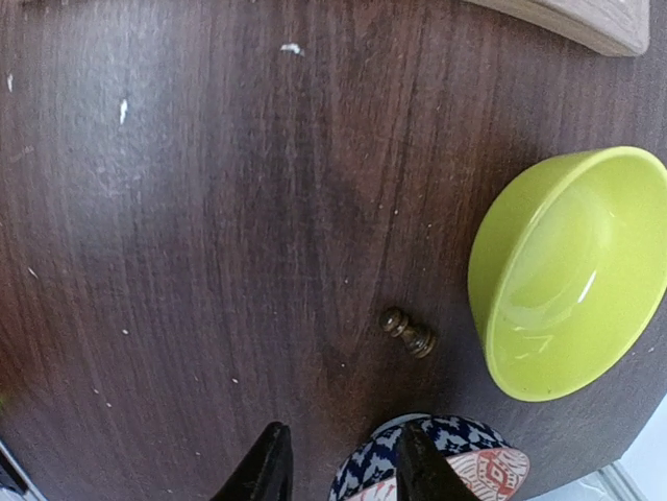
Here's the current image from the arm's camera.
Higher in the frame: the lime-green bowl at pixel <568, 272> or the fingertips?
In the frame, the lime-green bowl at pixel <568, 272> appears higher than the fingertips.
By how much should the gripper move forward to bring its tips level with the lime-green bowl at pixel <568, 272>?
About 2.9 in along the axis.
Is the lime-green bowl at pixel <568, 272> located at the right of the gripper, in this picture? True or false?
true
